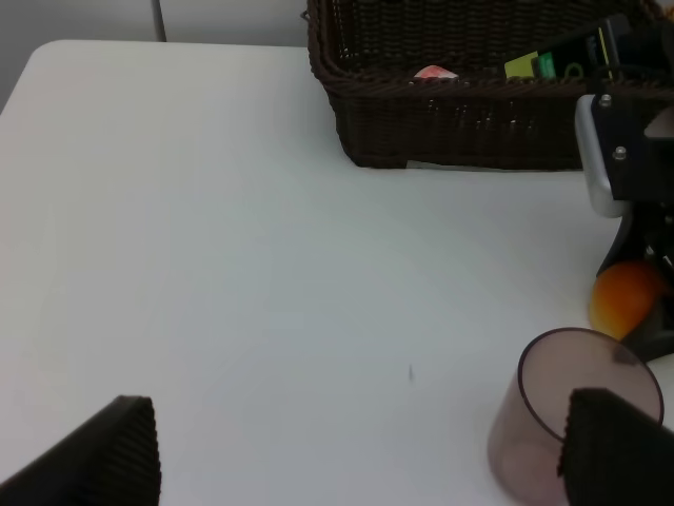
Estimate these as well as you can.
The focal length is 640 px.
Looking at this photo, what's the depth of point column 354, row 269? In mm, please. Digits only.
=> 472
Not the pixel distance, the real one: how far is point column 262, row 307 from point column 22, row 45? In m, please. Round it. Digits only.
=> 0.44
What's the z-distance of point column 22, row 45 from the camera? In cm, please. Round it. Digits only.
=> 67
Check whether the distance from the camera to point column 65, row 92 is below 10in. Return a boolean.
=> false
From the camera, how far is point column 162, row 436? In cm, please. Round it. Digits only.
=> 38
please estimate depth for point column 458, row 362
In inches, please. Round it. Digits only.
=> 17
